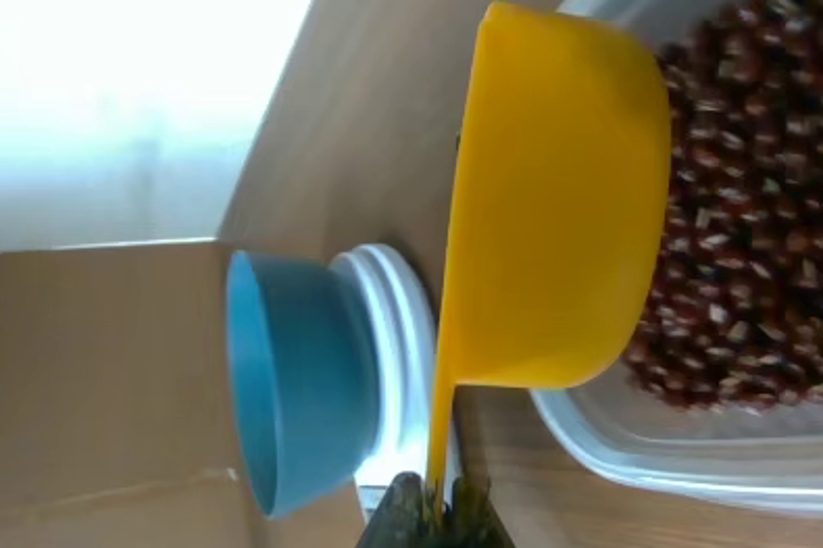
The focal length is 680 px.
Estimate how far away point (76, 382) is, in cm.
109.6
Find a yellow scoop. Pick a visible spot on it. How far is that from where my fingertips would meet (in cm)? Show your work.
Where the fingertips would meet: at (444, 509), depth ~ 9.5 cm
Yellow scoop: at (561, 186), depth ~ 9.2 cm
Ahead = object depth - fingertip depth = 9.2 - 9.5 = -0.3 cm
Right of the fingertips ~ 1.6 cm
Down from the fingertips ~ -4.5 cm
Straight-line distance = sqrt(ahead**2 + right**2 + down**2) = sqrt((-0.3)**2 + 1.6**2 + (-4.5)**2) = 4.8 cm
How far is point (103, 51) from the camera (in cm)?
63.8
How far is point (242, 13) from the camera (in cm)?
61.9
